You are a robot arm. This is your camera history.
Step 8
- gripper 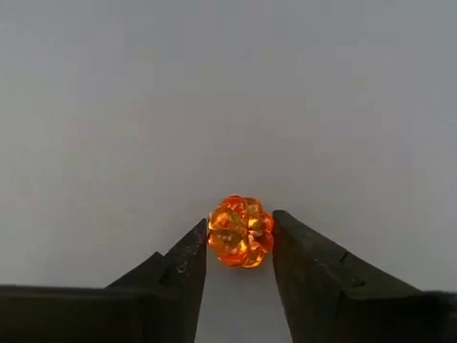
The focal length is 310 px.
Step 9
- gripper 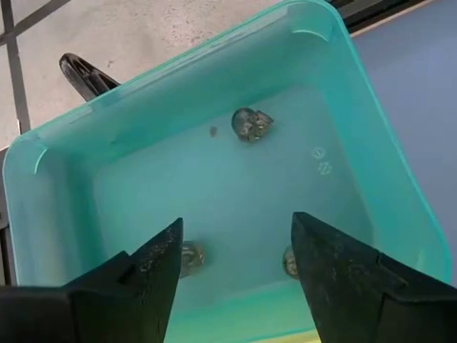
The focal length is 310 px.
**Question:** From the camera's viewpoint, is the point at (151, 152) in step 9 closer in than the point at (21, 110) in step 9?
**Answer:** Yep

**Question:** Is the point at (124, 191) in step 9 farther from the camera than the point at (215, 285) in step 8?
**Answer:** Yep

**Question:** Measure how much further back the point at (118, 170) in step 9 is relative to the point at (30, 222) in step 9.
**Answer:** ~0.044 meters

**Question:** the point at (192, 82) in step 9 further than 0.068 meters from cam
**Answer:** Yep

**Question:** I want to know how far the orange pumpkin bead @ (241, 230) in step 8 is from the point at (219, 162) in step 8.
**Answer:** ~0.029 meters

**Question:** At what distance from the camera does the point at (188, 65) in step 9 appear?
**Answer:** ~0.148 meters

